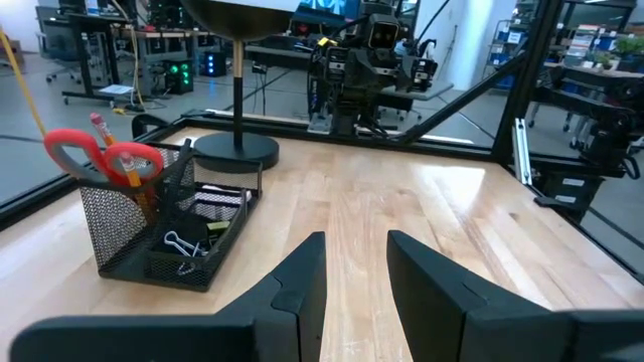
1. Distance the end effector must still advance to draw level with the scissors at (63, 137) (mm)? Answer in JSON.
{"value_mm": 114}
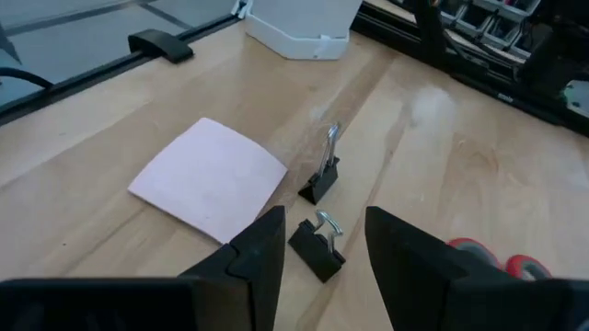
2. Distance the end effector must still advance to draw level with the small binder clip at (314, 247) (mm)? Answer in JSON.
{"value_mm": 45}
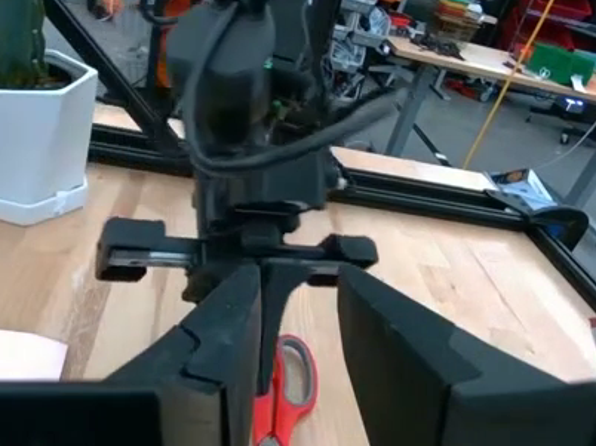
3. Distance the end effector must still advance to draw level with the red-handled scissors (mm)? Answer in JSON.
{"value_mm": 183}
